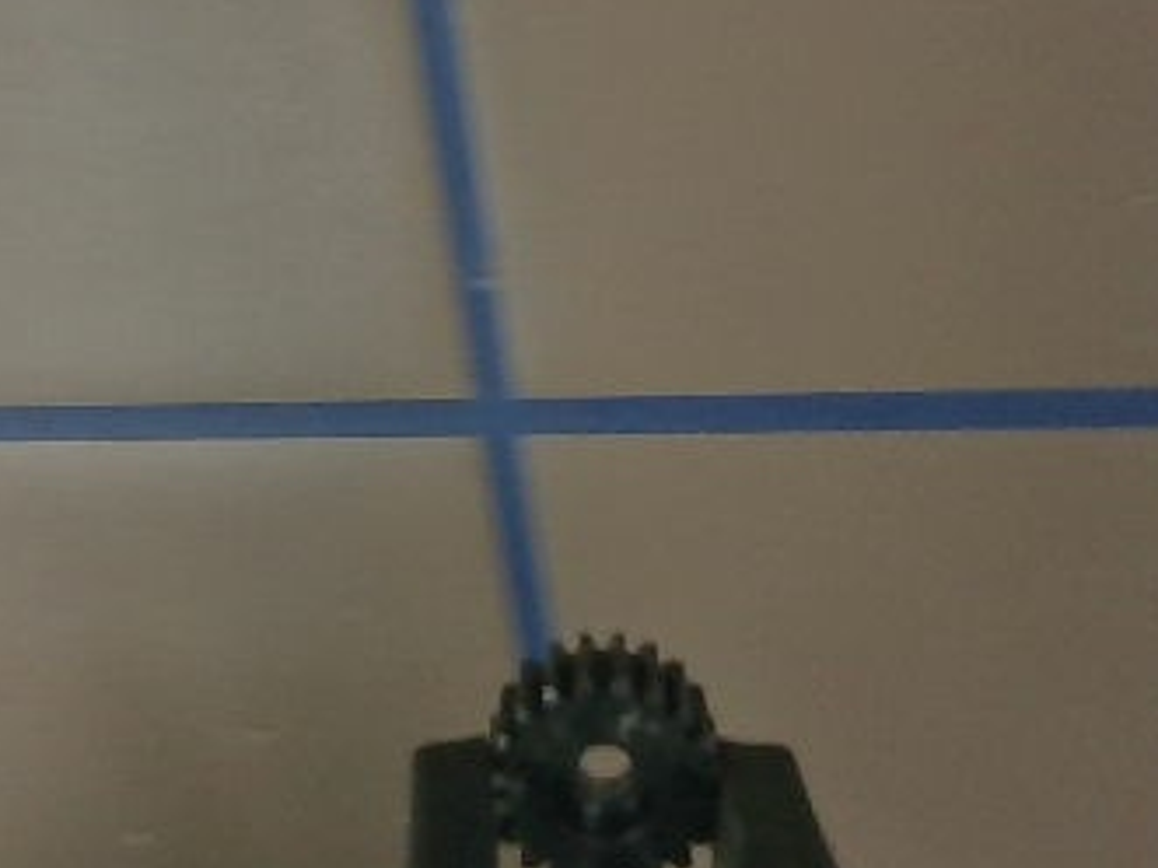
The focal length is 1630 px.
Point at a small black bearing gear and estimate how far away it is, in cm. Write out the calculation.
Pixel: (603, 736)
Endpoints: (495, 764), (715, 764)
Span in pixels = 715 − 495 = 220 px
True span ≈ 2.0 cm
Depth = focal length × true span / span in pixels = 1630 × 2.0 / 220 = 14.8 cm
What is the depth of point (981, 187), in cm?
34.6
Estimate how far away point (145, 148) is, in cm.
38.8
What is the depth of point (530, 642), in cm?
43.1
